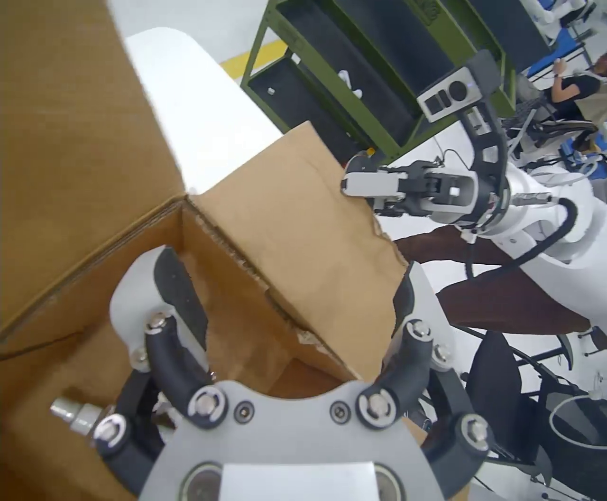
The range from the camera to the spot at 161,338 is 7.4 cm.
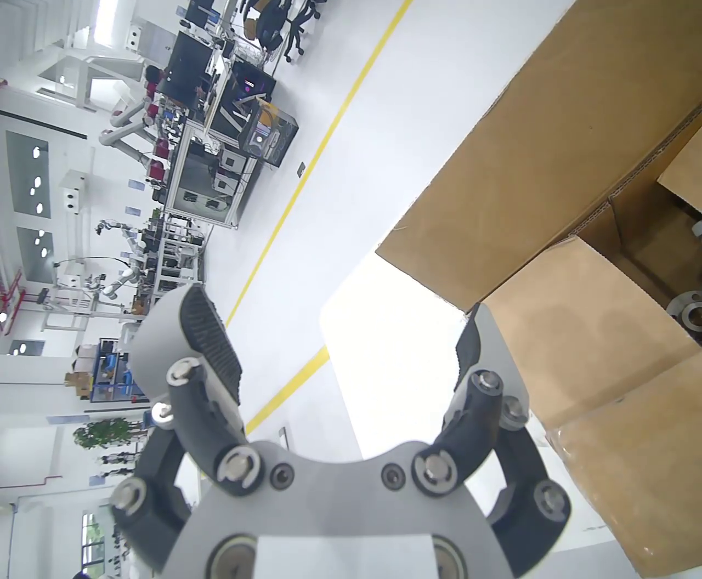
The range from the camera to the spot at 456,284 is 26.8 cm.
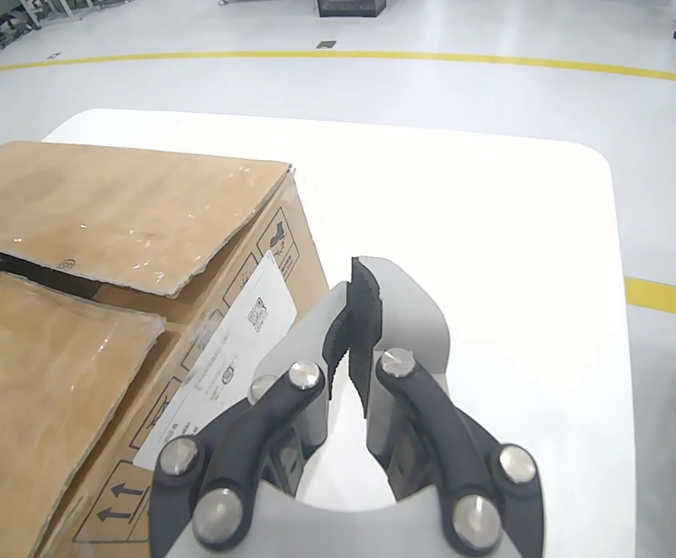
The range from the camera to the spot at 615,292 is 30.8 cm.
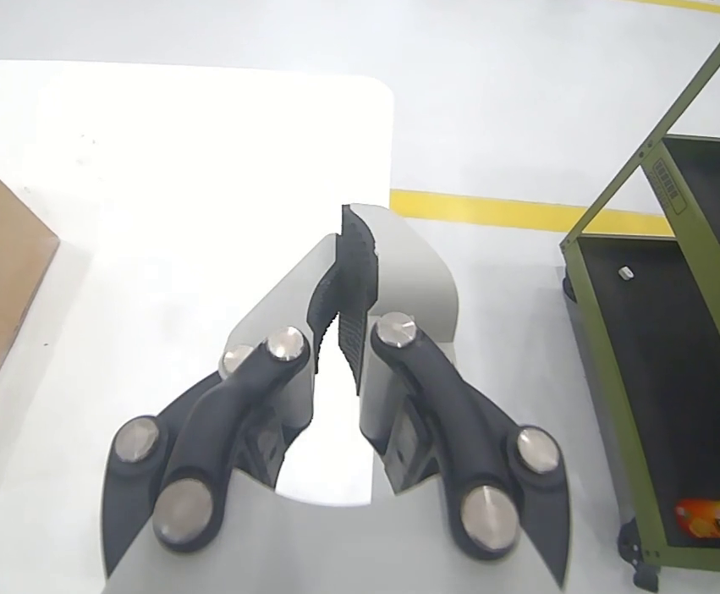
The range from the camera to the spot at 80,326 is 35.5 cm.
